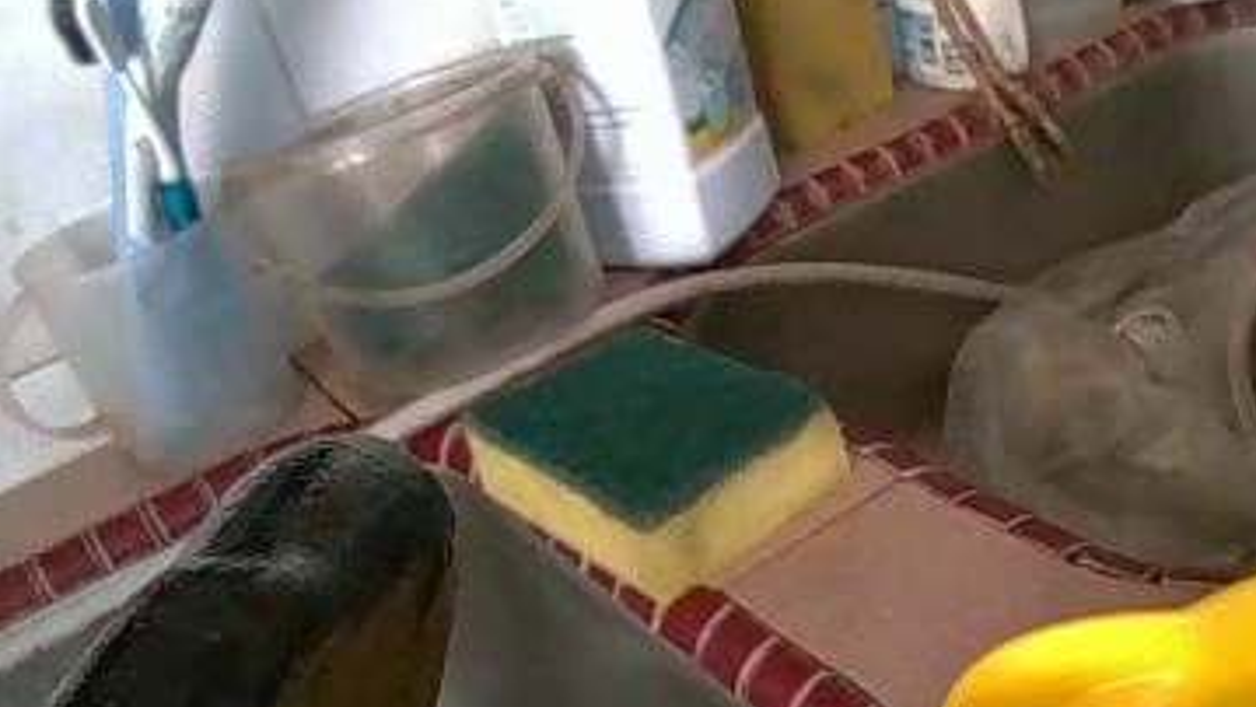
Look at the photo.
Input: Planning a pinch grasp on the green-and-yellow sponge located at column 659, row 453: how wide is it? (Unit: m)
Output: 0.084 m
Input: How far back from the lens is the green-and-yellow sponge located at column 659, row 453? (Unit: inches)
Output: 14.8 in
